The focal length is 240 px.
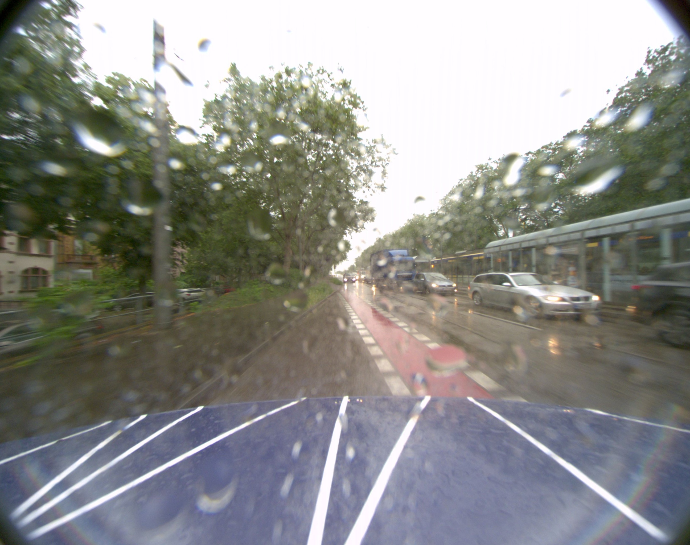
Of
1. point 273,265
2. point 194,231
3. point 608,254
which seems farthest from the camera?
point 273,265

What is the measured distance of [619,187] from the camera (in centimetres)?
3178

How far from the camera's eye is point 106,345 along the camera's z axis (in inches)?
220

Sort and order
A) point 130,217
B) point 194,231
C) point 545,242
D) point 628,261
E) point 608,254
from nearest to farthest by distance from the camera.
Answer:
point 628,261 < point 608,254 < point 545,242 < point 130,217 < point 194,231

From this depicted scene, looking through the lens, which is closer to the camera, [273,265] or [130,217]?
[130,217]

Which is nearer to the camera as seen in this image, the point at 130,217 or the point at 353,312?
the point at 353,312

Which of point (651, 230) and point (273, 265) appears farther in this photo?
point (273, 265)

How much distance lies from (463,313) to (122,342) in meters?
10.4

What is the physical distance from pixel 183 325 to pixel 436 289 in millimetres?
12615

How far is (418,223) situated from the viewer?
74714mm

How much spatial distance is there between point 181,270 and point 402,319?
1990 inches

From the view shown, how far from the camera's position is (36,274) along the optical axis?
23.6 meters

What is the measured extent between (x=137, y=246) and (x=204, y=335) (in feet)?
46.4

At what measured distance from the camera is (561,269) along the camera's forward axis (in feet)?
30.8

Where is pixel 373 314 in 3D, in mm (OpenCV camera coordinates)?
(1095, 1555, 9638)

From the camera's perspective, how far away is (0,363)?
217 inches

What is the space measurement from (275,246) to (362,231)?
19379mm

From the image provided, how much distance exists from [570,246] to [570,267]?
75cm

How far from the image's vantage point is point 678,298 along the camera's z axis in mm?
4282

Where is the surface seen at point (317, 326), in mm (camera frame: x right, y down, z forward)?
(-933, 1649, 7745)

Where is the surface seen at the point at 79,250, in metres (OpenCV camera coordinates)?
(-28.73, -2.66, 26.06)

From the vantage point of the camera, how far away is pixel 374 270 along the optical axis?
94.9ft

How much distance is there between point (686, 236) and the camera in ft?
26.4
